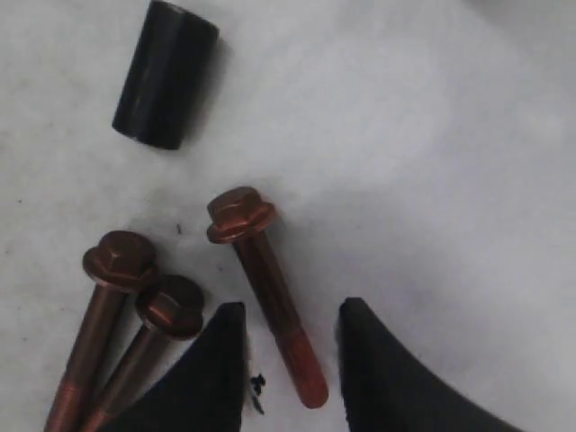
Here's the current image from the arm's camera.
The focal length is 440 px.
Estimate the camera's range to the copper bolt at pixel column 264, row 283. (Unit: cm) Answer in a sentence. From the viewpoint of this photo, the copper bolt at pixel column 264, row 283 is 12.7 centimetres away.
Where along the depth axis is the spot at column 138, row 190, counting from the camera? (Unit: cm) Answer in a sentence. Measured from the camera, the spot at column 138, row 190 is 12.9 centimetres away.
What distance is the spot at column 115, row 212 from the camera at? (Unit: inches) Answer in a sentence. The spot at column 115, row 212 is at a depth of 5.1 inches.
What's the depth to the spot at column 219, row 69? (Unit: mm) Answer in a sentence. In this image, the depth of the spot at column 219, row 69 is roughly 122 millimetres.
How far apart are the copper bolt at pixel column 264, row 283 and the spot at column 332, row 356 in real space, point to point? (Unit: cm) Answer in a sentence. The real-world distance between the copper bolt at pixel column 264, row 283 and the spot at column 332, row 356 is approximately 4.1 centimetres.
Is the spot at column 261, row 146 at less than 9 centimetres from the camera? no
